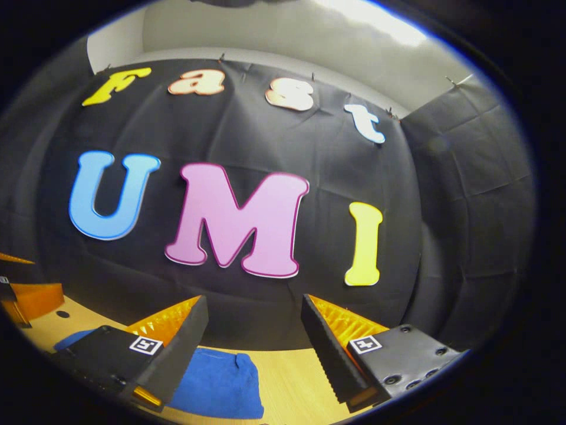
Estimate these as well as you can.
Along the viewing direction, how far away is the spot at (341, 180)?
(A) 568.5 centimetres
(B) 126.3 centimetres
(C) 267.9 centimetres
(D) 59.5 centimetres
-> (D)
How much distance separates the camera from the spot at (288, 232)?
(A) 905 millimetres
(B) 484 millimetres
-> (B)
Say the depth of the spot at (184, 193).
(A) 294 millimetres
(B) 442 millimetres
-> (B)
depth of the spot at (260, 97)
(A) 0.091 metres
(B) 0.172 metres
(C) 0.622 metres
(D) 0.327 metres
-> (C)
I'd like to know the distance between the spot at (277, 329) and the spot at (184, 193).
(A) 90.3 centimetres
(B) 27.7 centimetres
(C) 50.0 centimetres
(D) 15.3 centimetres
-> (C)
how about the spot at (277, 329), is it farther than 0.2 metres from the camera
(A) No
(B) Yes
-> (B)
